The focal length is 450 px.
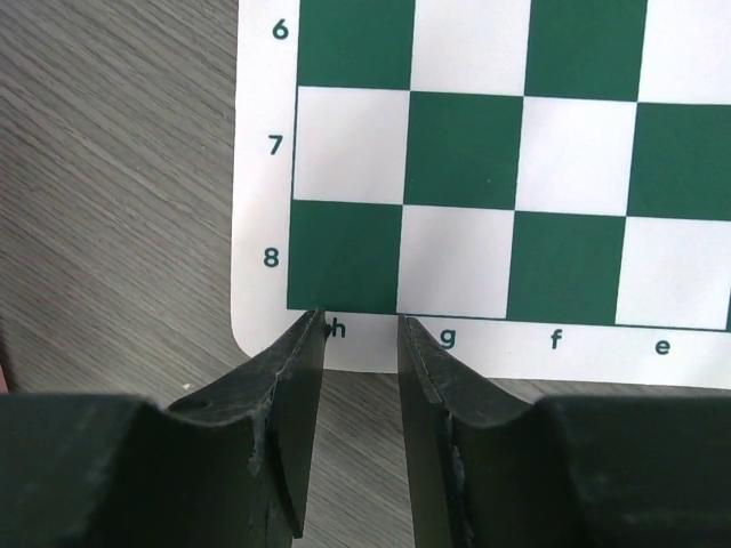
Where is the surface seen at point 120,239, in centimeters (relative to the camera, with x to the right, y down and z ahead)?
(-8.4, -1.2, 15.2)

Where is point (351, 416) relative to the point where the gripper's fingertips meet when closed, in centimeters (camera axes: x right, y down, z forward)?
(-0.3, 3.1, 0.5)

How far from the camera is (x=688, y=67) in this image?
14.2cm

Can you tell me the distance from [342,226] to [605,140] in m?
0.09

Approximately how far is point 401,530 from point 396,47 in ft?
0.54

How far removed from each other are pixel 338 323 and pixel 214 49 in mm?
99

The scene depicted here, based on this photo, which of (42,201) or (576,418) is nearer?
(576,418)

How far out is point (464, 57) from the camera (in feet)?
0.47

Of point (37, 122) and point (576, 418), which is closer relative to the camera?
point (576, 418)

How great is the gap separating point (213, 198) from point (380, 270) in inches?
2.41

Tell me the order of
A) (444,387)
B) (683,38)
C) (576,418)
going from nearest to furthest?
(576,418), (444,387), (683,38)

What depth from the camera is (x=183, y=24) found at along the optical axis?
0.14m

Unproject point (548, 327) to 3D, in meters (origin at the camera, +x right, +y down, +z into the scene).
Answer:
(0.061, 0.018, 0.150)

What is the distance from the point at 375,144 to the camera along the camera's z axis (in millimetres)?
147

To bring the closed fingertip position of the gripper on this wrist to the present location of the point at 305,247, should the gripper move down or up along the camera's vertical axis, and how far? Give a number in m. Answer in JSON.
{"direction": "up", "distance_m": 0.027}

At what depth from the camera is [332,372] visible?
15.4 cm

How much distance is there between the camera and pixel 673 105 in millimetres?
143

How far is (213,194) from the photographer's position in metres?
0.15

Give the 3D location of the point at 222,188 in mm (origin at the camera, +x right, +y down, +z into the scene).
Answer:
(-49, -28, 149)

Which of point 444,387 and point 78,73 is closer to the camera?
point 444,387

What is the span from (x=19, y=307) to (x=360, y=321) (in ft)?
0.39

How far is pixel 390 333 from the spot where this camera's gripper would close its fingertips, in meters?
0.01

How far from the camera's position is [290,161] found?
0.15m

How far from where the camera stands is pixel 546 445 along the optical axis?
0.04 meters

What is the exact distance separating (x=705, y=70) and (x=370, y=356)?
0.468ft

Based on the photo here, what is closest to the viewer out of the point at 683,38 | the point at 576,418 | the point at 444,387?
the point at 576,418

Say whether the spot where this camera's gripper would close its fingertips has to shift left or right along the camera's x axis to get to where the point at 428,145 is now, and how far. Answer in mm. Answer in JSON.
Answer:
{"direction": "right", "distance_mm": 23}
